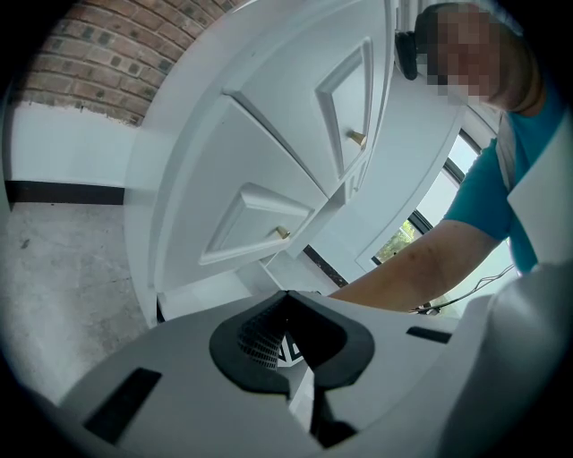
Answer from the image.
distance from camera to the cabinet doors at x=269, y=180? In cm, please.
approx. 14 centimeters
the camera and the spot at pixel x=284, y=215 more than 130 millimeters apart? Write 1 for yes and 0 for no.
1
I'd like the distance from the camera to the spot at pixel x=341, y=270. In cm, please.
approx. 121 centimeters
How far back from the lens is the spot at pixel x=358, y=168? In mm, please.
approx. 410 millimeters
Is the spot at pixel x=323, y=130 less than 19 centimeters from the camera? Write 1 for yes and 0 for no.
1
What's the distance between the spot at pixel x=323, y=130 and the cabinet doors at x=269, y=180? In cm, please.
approx. 9 centimeters
